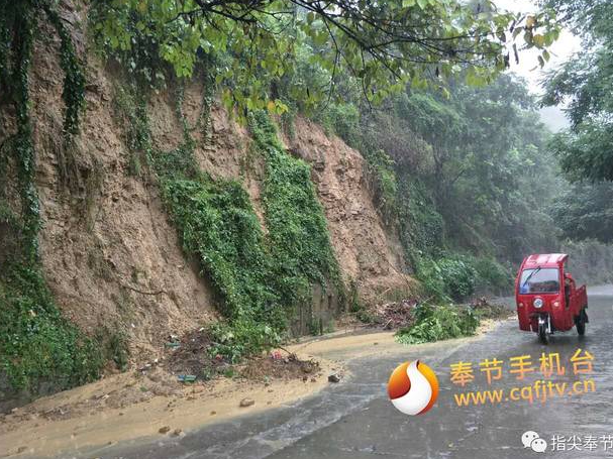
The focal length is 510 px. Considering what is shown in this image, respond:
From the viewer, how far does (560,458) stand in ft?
15.2

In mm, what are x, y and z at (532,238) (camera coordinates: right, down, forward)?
(19124, 769, 43068)

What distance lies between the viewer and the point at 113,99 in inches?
471

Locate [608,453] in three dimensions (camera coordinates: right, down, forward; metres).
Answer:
(2.78, 2.06, 4.68)

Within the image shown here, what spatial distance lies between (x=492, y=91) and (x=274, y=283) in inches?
1039

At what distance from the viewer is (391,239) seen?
23.2m

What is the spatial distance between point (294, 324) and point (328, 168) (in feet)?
25.9

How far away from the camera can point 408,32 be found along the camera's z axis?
18.5 ft

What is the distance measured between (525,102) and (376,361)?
29.8 metres

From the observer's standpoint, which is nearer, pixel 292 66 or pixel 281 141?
pixel 292 66

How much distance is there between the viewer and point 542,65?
5.26 metres

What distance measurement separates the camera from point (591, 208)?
32953mm

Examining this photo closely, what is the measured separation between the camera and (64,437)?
600 cm

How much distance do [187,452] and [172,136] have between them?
33.8 feet

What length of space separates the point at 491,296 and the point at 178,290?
24291 millimetres

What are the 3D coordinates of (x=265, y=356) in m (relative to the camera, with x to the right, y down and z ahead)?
(-0.80, 2.48, 9.99)

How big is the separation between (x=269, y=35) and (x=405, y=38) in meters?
1.70

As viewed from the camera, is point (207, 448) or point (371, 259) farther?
point (371, 259)

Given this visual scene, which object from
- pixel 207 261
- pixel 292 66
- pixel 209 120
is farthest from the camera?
pixel 209 120

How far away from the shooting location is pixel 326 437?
18.8 feet

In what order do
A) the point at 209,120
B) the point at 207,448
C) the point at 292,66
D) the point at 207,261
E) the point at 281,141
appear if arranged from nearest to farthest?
the point at 207,448, the point at 292,66, the point at 207,261, the point at 209,120, the point at 281,141

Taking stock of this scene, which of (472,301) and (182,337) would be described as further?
(472,301)

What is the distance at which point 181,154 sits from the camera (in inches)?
549
